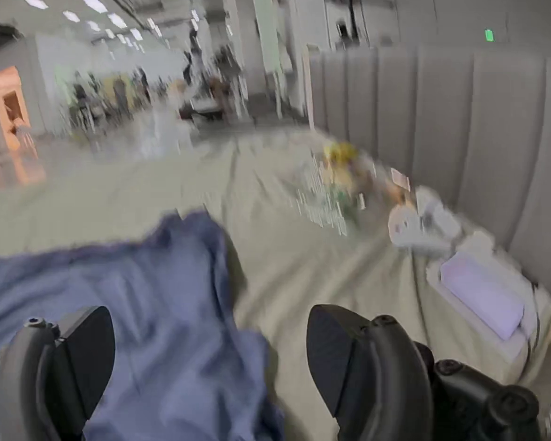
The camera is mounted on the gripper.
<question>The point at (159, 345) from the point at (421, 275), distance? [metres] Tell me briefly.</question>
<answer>roughly 0.41 m</answer>
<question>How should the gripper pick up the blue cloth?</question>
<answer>Pinch a raised fold and lift gently.</answer>
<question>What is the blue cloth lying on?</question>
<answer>The blue cloth is lying on a beige sheet.</answer>
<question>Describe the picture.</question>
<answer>A robot's black grippers face a bed with a beige sheet, a crumpled blue cloth and a few items by a padded grey headboard, with a bright, blurry workspace behind.</answer>
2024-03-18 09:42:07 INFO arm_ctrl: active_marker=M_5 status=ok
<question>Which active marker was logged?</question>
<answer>M_5</answer>
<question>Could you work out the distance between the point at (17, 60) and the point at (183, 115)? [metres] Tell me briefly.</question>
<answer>Approximately 5.64 m.</answer>
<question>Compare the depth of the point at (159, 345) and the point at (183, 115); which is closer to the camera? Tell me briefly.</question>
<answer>The point at (159, 345).</answer>
